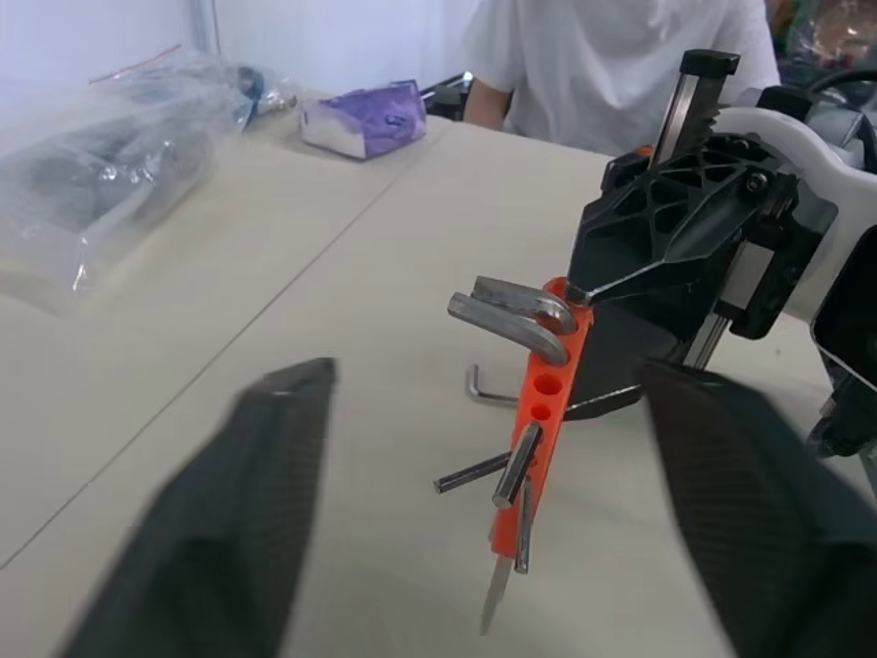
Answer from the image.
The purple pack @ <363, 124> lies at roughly 536 mm from the camera.
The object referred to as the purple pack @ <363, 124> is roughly 134 mm long.
